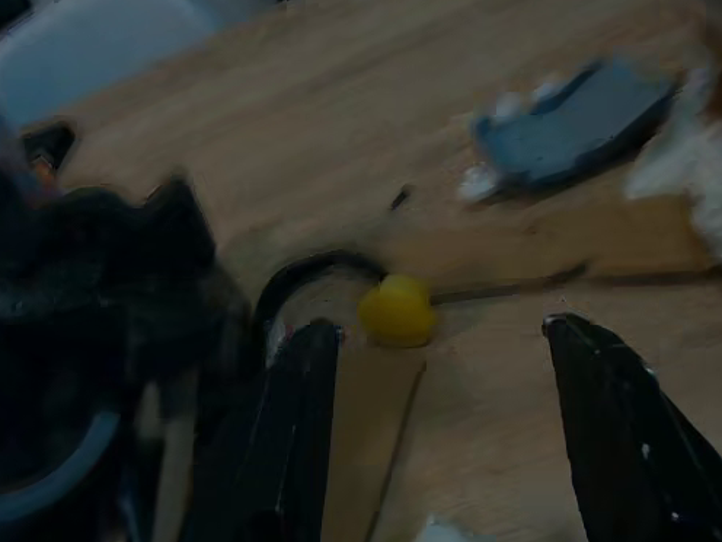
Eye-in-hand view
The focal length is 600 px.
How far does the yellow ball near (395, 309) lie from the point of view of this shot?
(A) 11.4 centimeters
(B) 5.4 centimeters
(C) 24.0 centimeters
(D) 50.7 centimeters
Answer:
C
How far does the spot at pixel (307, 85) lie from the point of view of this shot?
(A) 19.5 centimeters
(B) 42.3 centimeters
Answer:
B
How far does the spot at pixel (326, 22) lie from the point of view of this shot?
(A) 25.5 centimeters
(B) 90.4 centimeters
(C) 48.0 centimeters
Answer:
C
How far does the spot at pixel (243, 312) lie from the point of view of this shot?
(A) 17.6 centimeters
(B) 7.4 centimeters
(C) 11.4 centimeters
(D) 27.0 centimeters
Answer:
D
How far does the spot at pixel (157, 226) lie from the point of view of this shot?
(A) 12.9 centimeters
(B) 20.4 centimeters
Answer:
B
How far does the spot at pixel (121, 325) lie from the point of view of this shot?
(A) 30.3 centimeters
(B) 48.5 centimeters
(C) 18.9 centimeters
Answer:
C
